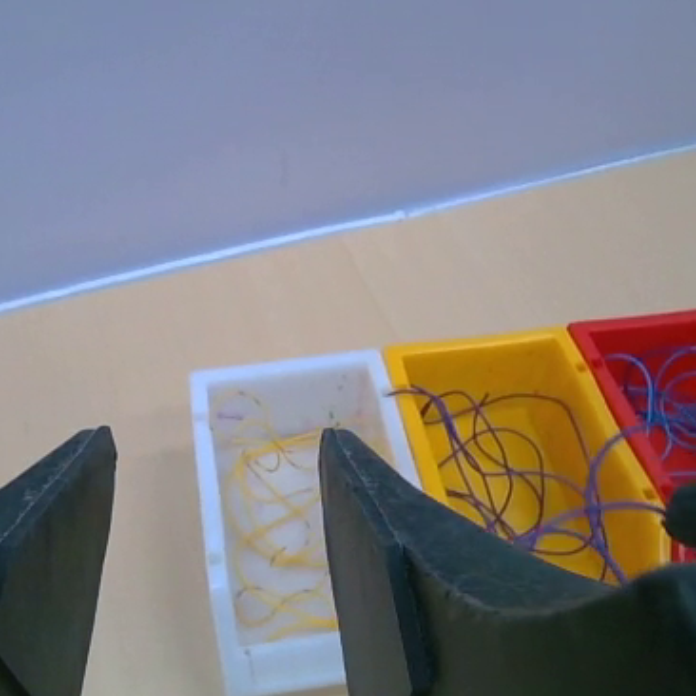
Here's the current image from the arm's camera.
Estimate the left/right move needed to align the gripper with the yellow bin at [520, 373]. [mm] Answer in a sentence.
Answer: Taken left-right from the claw, the yellow bin at [520, 373] is located 186 mm right.
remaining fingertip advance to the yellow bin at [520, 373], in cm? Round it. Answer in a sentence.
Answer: The approach depth from the fingertips to the yellow bin at [520, 373] is about 22 cm.
